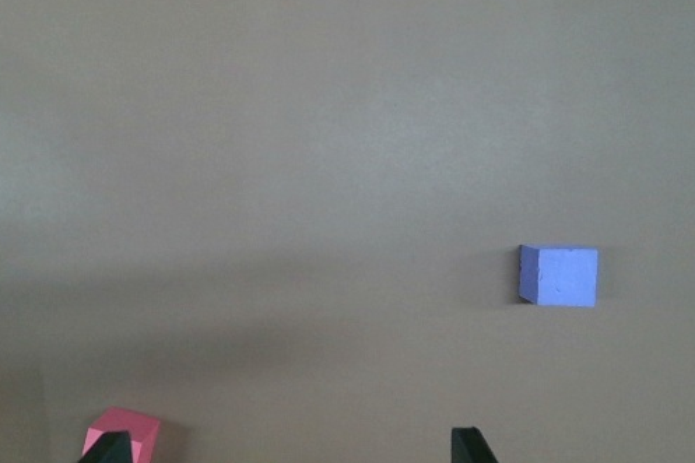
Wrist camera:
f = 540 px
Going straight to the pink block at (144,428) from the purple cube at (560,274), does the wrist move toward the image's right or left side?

left

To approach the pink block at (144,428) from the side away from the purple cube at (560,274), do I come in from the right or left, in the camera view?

left

